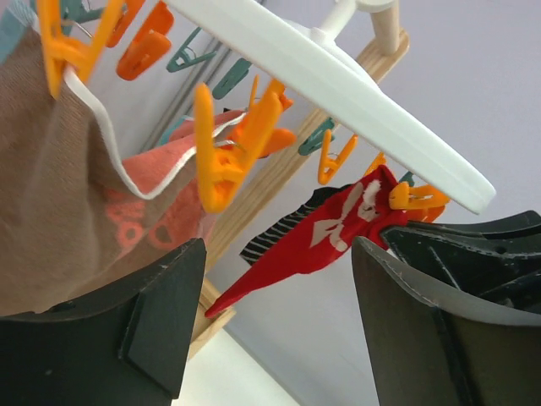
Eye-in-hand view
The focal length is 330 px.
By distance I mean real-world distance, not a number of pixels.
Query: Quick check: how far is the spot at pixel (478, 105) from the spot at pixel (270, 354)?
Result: 606 mm
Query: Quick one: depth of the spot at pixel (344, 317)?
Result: 654 mm
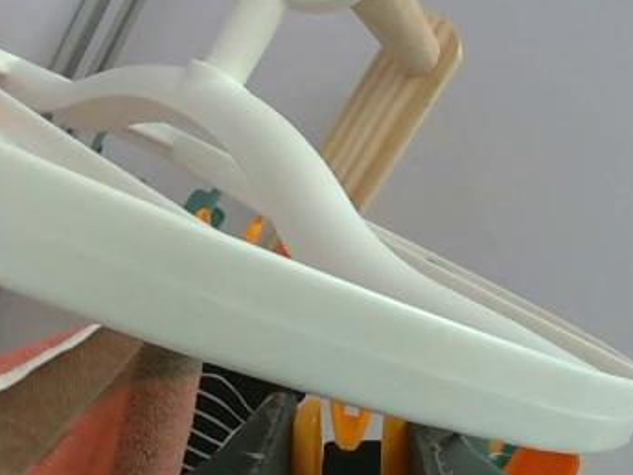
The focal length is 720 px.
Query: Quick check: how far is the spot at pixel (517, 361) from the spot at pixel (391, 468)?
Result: 30 mm
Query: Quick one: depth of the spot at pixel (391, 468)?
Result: 120 mm
